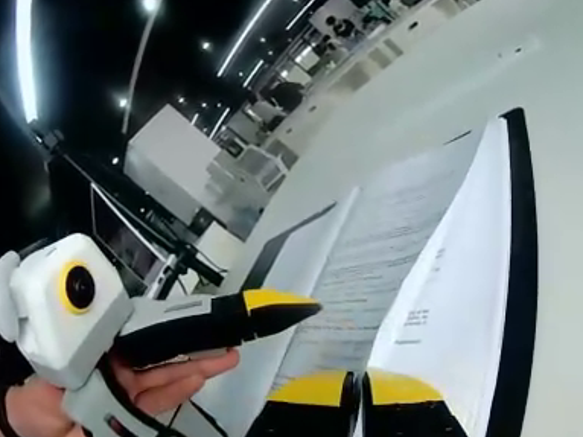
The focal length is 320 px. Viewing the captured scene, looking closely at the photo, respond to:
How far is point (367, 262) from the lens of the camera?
24.9 cm

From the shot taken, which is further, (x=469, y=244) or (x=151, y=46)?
(x=151, y=46)

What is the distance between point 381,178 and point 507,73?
0.192 m

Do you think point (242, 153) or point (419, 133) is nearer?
point (419, 133)

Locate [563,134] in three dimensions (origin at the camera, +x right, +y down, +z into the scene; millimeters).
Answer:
(179, -61, 153)

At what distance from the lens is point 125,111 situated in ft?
12.983

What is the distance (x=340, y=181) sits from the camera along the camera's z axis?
0.487 meters

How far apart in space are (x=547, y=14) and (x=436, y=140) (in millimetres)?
281

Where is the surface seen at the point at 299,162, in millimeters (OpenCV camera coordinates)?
(20, -166, 941)

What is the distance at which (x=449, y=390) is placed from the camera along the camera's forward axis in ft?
0.381

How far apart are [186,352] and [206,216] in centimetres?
450.1

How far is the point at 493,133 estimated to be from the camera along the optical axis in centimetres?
21.9

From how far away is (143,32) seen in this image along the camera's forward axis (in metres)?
2.936

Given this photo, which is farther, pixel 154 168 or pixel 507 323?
pixel 154 168

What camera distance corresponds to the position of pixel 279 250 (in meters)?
0.511

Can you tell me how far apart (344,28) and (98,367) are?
5376 millimetres

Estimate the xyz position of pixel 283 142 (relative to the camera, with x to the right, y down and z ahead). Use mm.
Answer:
(-87, -742, 3095)

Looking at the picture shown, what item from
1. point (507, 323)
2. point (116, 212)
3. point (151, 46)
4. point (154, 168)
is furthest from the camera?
point (154, 168)

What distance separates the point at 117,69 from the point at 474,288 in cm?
418.6

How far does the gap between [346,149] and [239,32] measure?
5026mm

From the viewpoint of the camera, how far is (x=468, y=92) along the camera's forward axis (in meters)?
0.322

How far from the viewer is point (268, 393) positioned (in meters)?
0.241

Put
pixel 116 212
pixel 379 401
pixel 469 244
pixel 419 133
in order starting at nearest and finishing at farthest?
pixel 379 401
pixel 469 244
pixel 419 133
pixel 116 212
